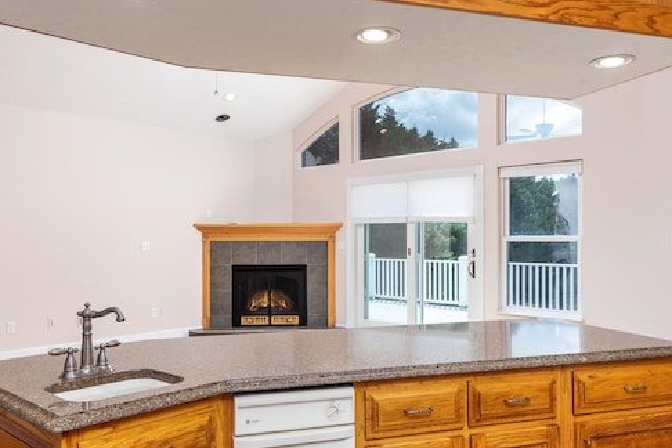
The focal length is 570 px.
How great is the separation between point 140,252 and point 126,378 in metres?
5.27

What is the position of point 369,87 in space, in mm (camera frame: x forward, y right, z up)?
(7009, 414, 1660)

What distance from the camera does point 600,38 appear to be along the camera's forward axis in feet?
5.25

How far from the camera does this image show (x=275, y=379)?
1.79 meters

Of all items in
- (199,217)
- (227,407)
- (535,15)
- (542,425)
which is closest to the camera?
(535,15)

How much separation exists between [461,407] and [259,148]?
668 centimetres

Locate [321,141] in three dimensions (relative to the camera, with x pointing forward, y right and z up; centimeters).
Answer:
(771, -19, 110)

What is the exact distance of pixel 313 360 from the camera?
2030 mm

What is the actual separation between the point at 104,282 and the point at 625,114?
18.7 ft

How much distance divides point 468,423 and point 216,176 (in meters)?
6.26

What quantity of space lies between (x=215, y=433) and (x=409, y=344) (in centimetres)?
90

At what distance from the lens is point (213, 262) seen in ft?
24.2

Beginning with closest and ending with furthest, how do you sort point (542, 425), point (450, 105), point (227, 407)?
point (227, 407), point (542, 425), point (450, 105)

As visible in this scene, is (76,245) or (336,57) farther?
(76,245)

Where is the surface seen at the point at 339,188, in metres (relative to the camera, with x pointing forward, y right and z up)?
(7.33, 0.04, 0.45)

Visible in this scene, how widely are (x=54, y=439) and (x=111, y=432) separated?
135mm

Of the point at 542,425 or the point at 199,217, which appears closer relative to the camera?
the point at 542,425

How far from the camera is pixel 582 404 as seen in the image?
2.14 meters

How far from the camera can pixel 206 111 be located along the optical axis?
703cm

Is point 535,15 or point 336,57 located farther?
point 336,57

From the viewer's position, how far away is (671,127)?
4.71 meters

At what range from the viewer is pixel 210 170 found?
25.3ft

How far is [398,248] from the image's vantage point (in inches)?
265
